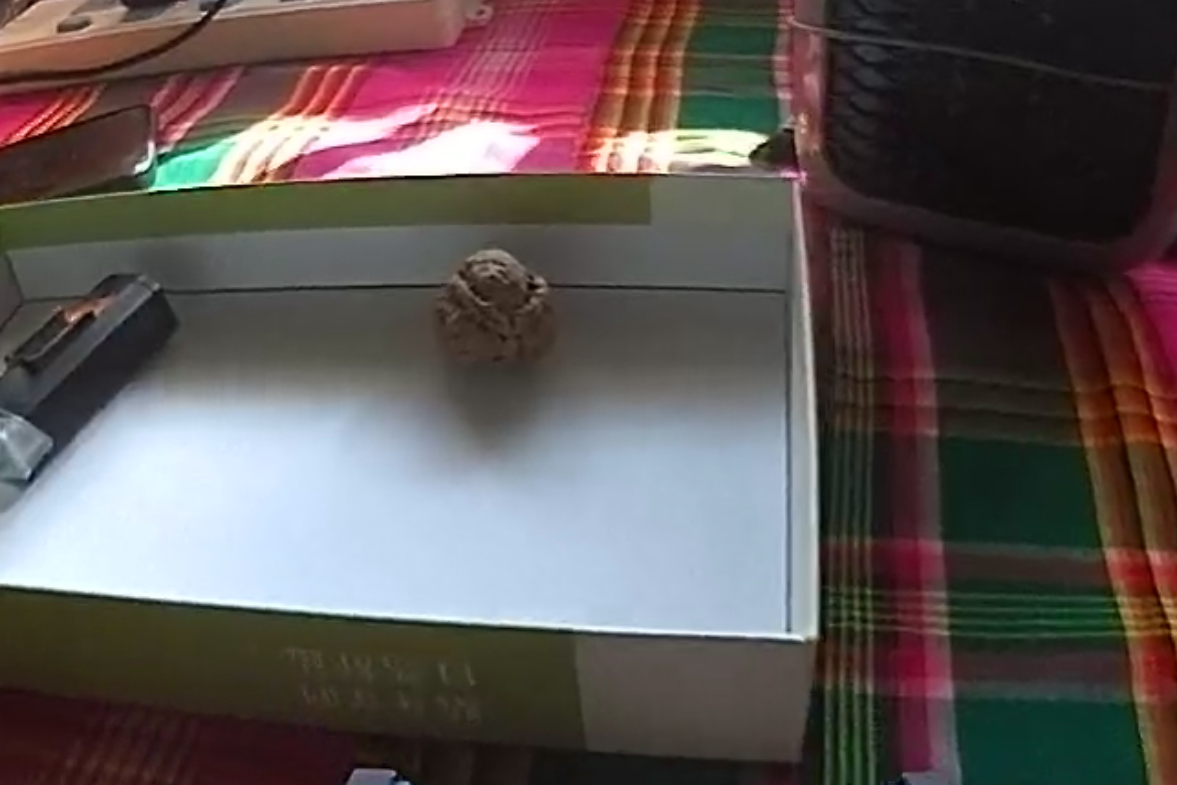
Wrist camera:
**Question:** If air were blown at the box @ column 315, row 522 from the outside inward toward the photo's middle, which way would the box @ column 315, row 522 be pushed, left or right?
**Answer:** right

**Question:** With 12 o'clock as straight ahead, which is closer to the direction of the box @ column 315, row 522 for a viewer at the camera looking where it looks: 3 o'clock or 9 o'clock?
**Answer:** 9 o'clock

